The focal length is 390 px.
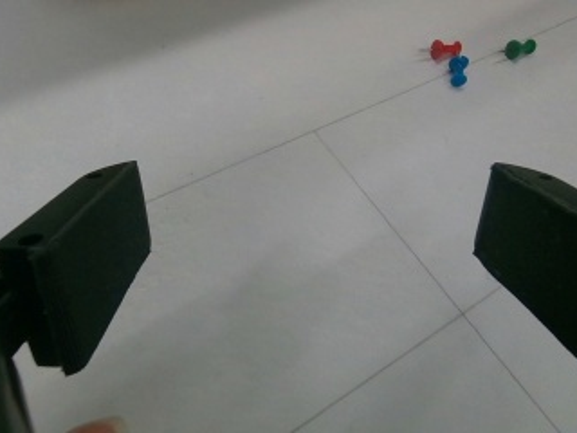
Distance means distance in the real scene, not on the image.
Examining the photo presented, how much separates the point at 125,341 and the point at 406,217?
0.108 m

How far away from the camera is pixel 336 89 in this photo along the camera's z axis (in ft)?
0.607

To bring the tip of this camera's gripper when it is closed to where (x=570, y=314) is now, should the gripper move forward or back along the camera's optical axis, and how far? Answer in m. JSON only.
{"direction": "back", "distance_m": 0.039}

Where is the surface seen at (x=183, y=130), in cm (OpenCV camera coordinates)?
(-4.5, -3.6, 16.5)

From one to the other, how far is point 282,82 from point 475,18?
0.126 meters

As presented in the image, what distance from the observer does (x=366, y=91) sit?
18.6 centimetres

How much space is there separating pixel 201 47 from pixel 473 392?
18.6 cm

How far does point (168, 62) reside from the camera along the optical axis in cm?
18.7

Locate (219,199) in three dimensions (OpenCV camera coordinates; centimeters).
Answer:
(-2.6, -0.7, 14.9)

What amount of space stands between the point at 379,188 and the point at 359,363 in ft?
0.225

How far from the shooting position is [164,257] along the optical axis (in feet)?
0.445

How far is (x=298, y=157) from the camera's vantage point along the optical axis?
0.162m

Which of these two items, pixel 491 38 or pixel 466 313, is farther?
pixel 491 38

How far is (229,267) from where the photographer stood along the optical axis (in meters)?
0.135

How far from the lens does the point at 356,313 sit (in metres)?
0.131

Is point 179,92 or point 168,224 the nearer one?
point 168,224

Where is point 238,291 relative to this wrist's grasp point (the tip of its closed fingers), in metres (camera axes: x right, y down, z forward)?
(-0.021, 0.030, 0.024)

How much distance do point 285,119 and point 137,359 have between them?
11.1 cm

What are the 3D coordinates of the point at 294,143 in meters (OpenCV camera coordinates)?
(0.003, -0.031, 0.166)

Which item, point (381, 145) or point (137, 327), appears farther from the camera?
point (381, 145)

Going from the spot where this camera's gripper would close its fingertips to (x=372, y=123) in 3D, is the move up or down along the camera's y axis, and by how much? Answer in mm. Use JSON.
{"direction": "up", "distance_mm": 37}

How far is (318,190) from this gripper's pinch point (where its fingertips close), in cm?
4.8

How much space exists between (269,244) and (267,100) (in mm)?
73

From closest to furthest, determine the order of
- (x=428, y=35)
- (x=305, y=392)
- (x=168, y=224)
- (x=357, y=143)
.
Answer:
1. (x=305, y=392)
2. (x=168, y=224)
3. (x=357, y=143)
4. (x=428, y=35)

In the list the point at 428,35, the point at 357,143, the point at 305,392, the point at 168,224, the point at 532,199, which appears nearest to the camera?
the point at 532,199

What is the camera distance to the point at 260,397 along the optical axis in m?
0.115

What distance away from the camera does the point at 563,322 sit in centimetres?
7.0
